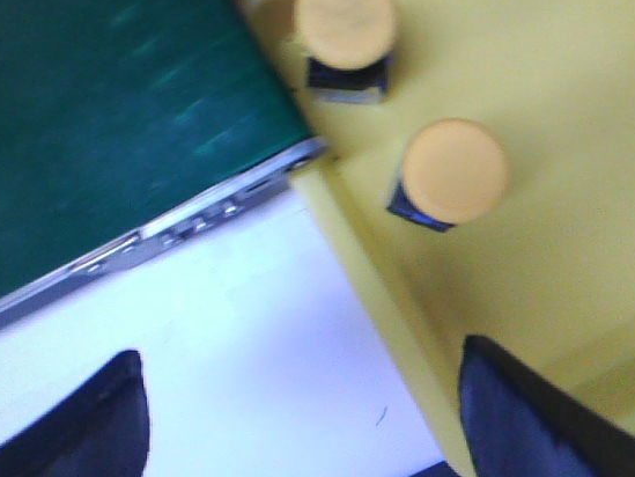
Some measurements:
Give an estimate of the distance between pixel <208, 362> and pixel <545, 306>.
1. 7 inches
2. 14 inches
1

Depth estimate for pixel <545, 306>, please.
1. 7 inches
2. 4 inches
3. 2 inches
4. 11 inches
4

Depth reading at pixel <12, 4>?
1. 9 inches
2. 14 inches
1

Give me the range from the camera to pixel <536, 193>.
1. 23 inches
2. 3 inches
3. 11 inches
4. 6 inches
3

